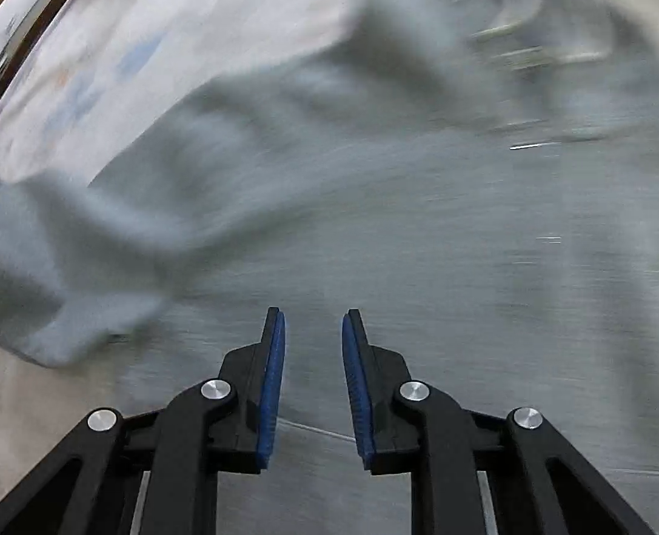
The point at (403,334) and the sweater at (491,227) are 2.8 inches apart.
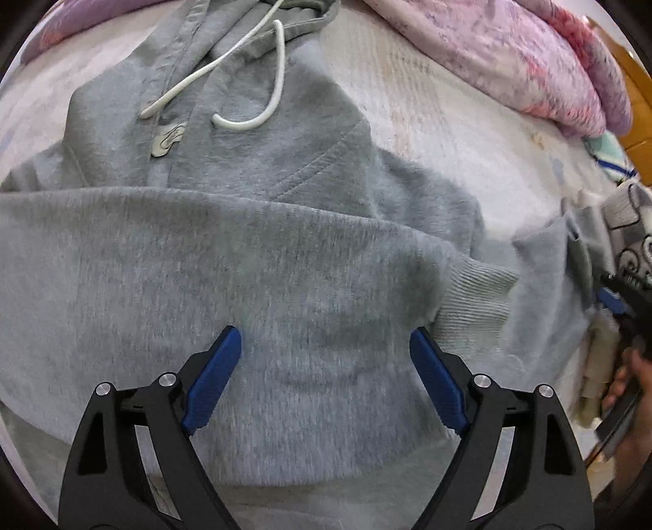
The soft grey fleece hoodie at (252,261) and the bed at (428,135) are 7.0 inches apart.
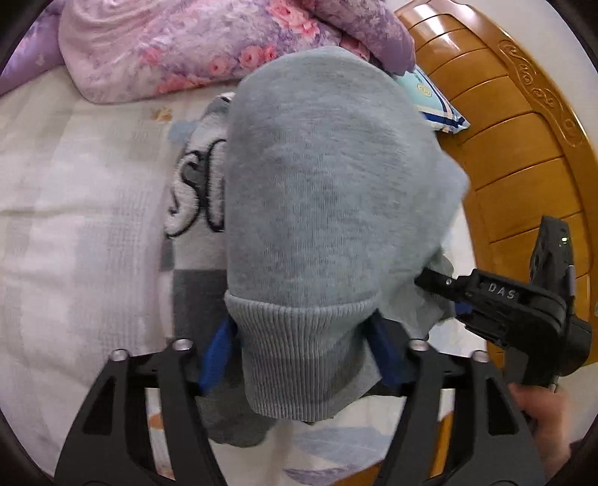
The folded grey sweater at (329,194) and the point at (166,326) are 10.0 inches apart.
